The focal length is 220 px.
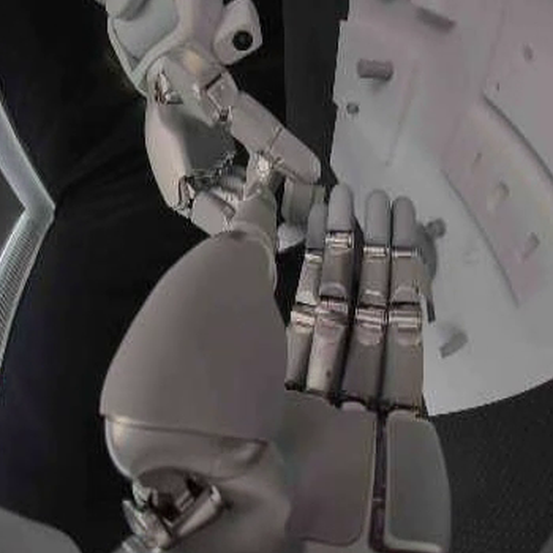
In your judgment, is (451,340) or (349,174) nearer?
(451,340)

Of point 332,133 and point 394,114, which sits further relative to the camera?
point 332,133

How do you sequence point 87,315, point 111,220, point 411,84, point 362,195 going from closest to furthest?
point 411,84 → point 362,195 → point 87,315 → point 111,220

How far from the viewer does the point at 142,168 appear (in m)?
1.103

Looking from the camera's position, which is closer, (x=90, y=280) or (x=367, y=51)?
(x=367, y=51)

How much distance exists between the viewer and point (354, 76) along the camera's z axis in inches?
8.36

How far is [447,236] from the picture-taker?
0.524 feet

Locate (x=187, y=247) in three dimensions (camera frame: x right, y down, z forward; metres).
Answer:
(-0.351, -0.091, 0.804)

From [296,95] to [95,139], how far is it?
1.307 m

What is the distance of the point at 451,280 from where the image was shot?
0.540 feet

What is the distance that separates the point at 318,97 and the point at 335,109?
0.076m

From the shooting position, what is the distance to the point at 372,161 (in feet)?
0.826

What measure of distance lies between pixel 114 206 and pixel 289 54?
114.5 centimetres

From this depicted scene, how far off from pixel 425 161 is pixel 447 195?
3.4 centimetres

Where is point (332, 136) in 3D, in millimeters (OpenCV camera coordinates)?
(103, -200, 351)

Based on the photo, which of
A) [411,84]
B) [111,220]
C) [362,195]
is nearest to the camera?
[411,84]

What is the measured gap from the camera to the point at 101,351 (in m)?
0.642

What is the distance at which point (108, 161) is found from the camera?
103.5 cm

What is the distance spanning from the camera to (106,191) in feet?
3.583

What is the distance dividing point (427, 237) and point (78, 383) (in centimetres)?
106.6

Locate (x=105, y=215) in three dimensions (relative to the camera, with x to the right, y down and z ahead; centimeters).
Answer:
(-99.1, -27.6, 98.9)

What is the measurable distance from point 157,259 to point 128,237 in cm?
25.3

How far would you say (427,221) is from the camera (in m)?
0.182
